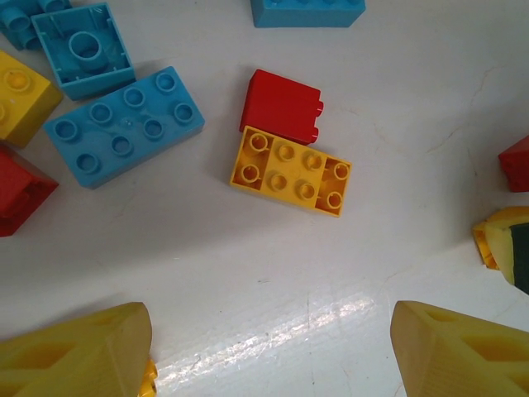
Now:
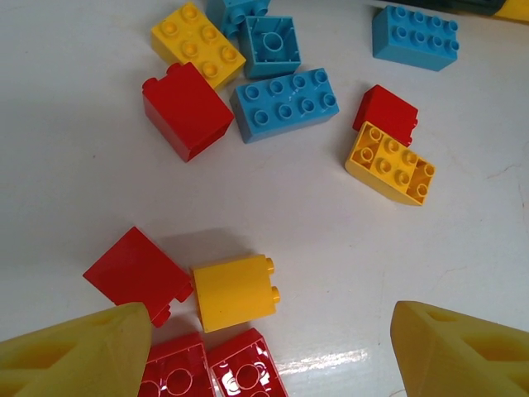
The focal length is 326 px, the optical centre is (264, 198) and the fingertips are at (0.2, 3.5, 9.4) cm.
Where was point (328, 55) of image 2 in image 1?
[191, 38]
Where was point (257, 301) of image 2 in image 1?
out of view
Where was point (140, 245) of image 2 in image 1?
out of view
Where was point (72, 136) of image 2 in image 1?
out of view
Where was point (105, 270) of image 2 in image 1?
out of view
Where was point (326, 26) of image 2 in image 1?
out of view
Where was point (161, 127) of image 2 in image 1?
out of view
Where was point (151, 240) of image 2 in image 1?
out of view
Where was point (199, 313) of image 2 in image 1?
out of view
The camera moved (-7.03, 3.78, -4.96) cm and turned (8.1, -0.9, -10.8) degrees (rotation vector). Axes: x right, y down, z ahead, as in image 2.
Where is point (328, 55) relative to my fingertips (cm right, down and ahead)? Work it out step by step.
Same point in image 1: (191, 38)
Lens distortion: small
Corrected for the turn = (191, 38) rotated by (-8.1, 0.9, 10.8) degrees = (226, 82)
Shift in x = 226 - 328 = -102 px
Pixels from centre = 226 - 264 = -38 px
Depth = (focal length × move right - pixels from centre × move ahead) / shift = (326 × (-7.03) - (-38) × (-4.96)) / (-102) = (-2291.78 - 188.48) / (-102) = -2480.26 / (-102) = 24.3 cm
Right of the camera = (x - centre x) × depth / focal length = (328 - 264) × 24.3 / 326 = 4.8 cm
Down from the camera = (y - centre y) × depth / focal length = (55 - 198) × 24.3 / 326 = -10.7 cm
Offset = (right, down, depth) - fingertips = (4.8, -10.7, 24.3) - (0.2, 3.5, 9.4) = (4.6, -14.2, 14.9) cm
Between the fingers? no
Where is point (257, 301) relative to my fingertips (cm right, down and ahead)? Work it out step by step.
Same point in image 1: out of view, so can't triangulate
Estimated depth ≈ 16.8 cm
Right of the camera = (x - centre x) × depth / focal length = (257 - 264) × 16.8 / 326 = -0.4 cm
Down from the camera = (y - centre y) × depth / focal length = (301 - 198) × 16.8 / 326 = 5.3 cm
Offset = (right, down, depth) - fingertips = (-0.4, 5.3, 16.8) - (0.2, 3.5, 9.4) = (-0.6, 1.8, 7.4) cm
Between the fingers? no
